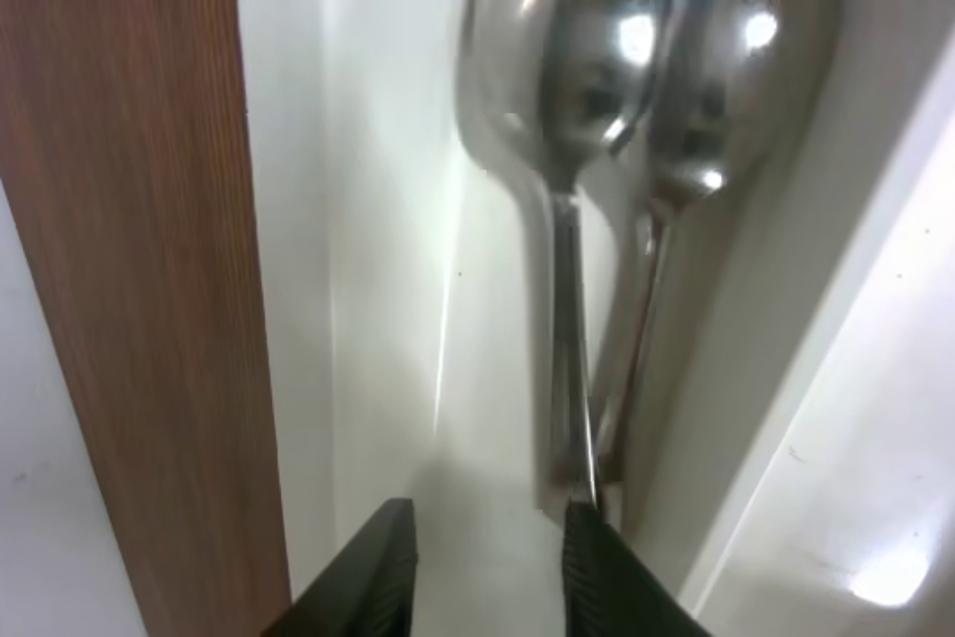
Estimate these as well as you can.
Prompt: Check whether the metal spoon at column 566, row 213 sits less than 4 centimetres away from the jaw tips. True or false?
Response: False

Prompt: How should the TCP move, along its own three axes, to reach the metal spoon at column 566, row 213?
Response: 2.2 centimetres to the right; 3.4 centimetres up; 7.5 centimetres forward

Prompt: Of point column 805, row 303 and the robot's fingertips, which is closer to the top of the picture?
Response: Point column 805, row 303

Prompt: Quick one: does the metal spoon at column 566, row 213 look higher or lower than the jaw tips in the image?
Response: Higher

